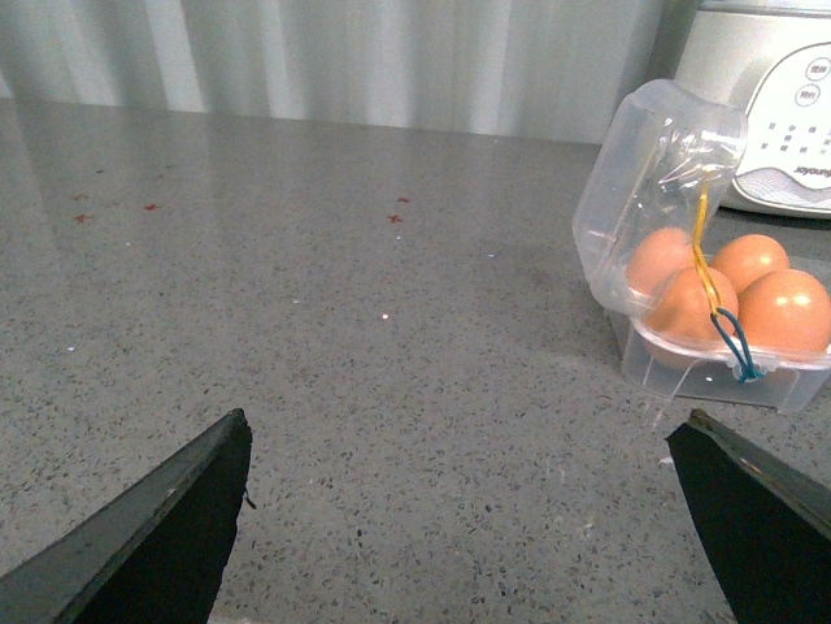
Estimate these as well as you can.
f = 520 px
**How much reach is still needed along the approach axis to get level with the egg at (786, 306)?**
139 mm

**How far apart sideways are the gripper tips and the egg at (786, 306), and in what direction?**
right: 169 mm

